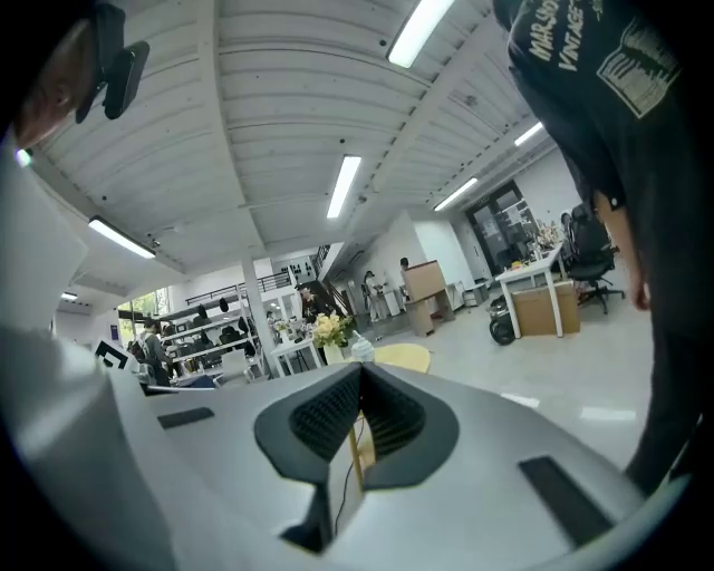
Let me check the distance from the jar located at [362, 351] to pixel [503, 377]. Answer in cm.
About 133.6 centimeters.

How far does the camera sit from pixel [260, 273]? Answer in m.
About 5.097 meters.

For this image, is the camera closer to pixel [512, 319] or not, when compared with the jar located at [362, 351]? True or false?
False.

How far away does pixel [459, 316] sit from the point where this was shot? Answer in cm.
About 323.5 centimeters.

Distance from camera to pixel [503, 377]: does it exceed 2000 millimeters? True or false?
False.

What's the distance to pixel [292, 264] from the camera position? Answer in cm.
About 504.9 centimeters.

